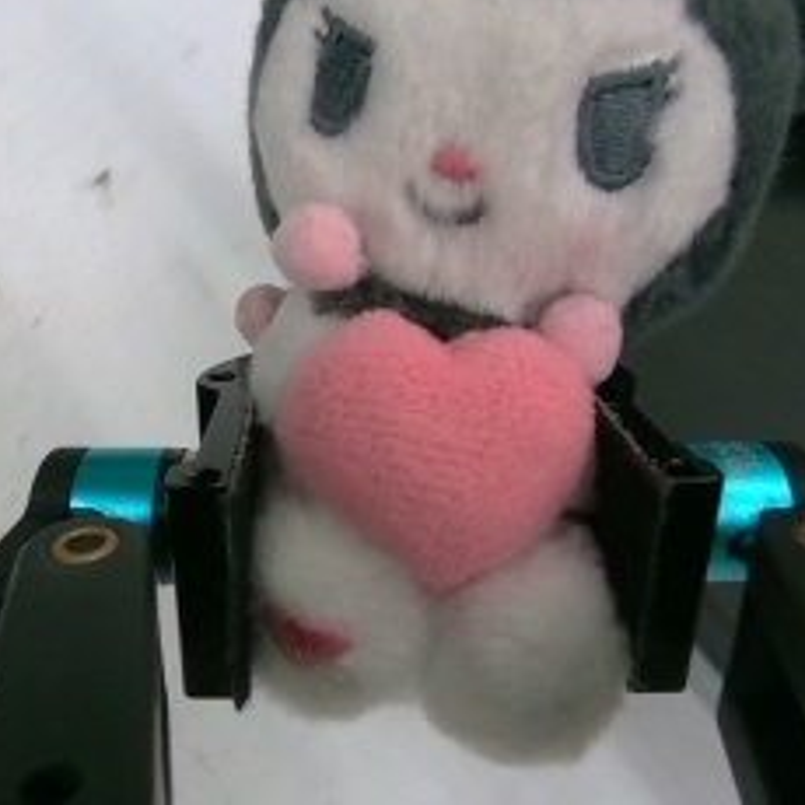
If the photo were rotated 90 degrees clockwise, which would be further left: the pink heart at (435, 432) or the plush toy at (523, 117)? the pink heart
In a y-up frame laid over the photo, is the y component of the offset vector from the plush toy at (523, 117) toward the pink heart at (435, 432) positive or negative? negative
